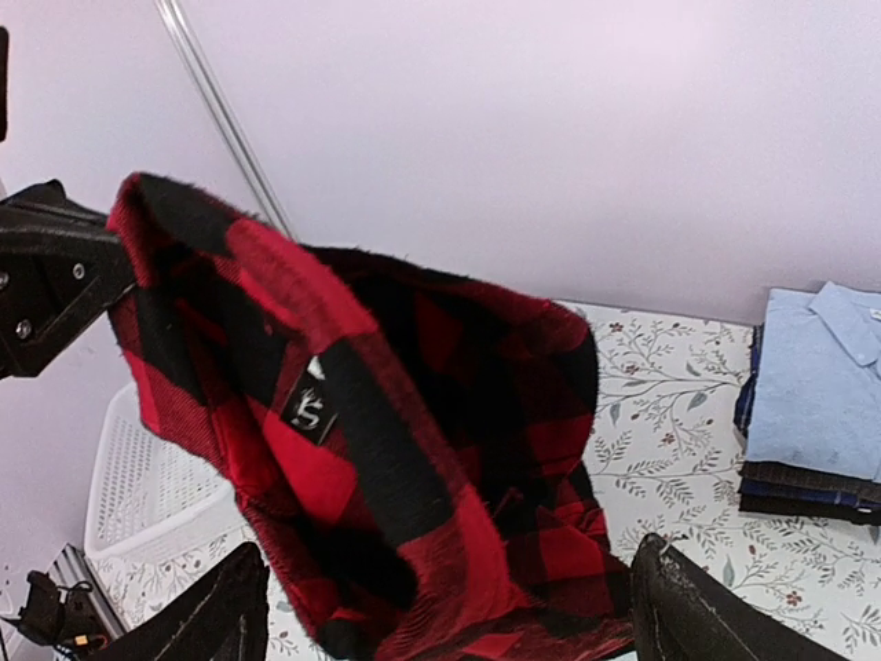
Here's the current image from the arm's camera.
How far left/right must the TCP travel to sit in line with the light blue shirt at (x=818, y=391), in millimeters? No need to be exact. Right: 315 mm.
The light blue shirt at (x=818, y=391) — how far ahead of the fingertips along the approach axis, in millimeters? No need to be exact. About 189 mm.
